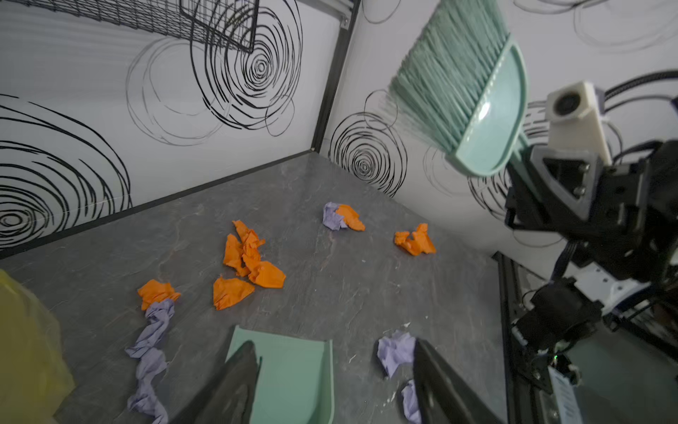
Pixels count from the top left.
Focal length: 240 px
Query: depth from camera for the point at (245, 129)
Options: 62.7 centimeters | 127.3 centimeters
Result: 62.7 centimeters
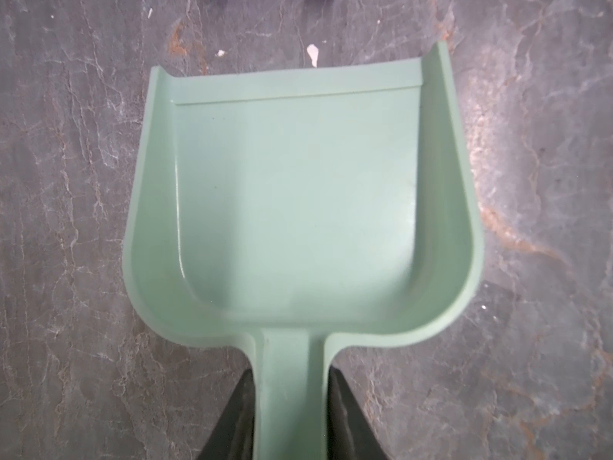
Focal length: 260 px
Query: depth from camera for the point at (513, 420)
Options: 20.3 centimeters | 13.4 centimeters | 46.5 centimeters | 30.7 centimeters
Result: 13.4 centimeters
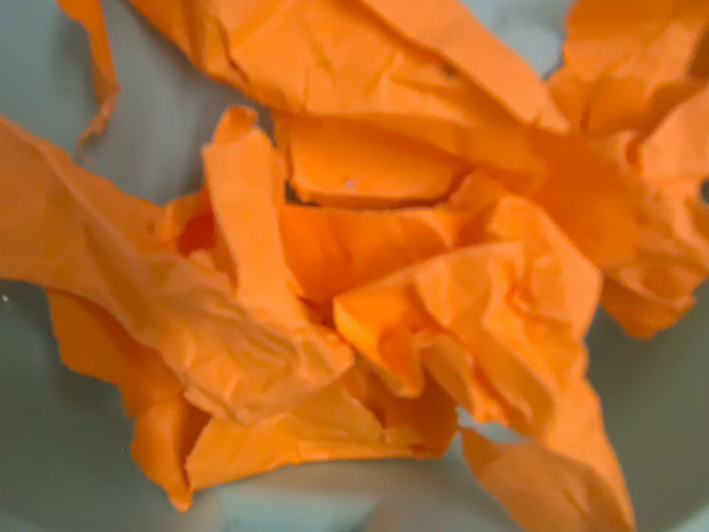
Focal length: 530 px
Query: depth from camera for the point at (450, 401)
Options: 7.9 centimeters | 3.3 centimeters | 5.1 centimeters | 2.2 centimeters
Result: 7.9 centimeters
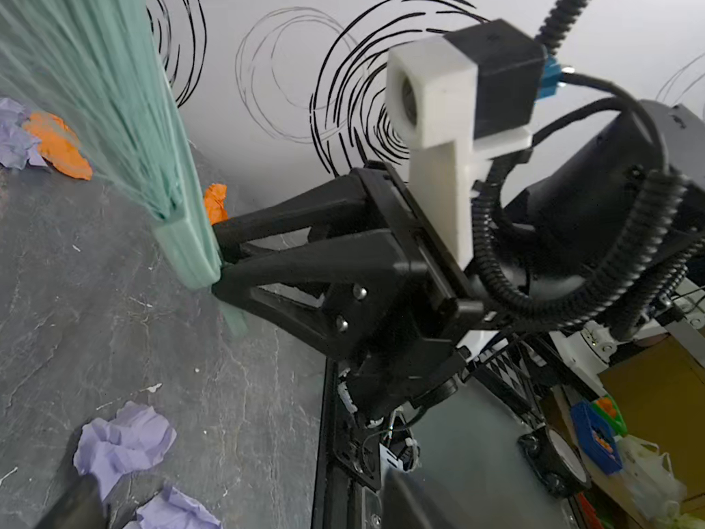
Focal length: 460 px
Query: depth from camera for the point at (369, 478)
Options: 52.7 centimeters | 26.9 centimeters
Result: 52.7 centimeters
